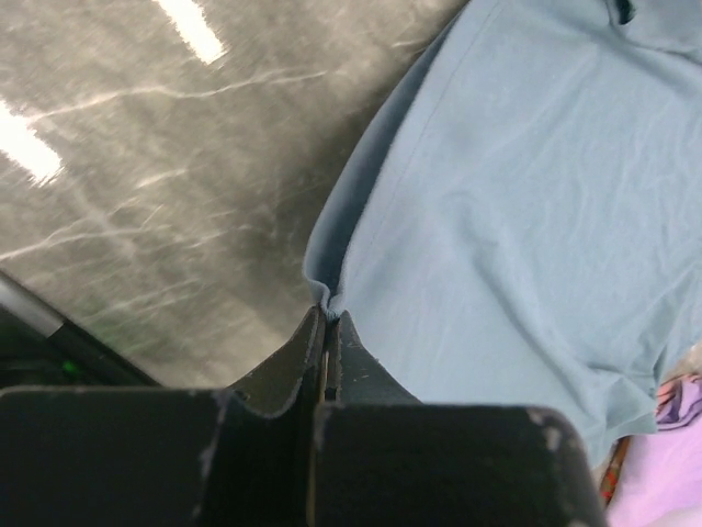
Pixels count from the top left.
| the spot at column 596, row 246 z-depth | 17 in |
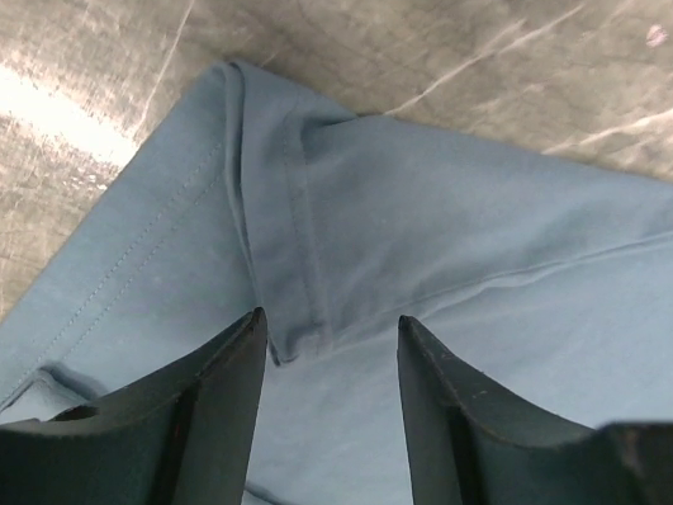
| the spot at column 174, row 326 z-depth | 7 in |
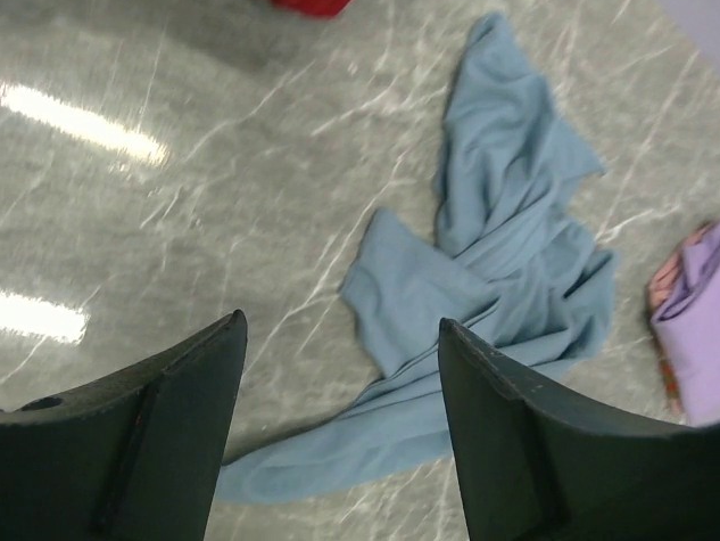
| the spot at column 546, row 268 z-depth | 19 in |
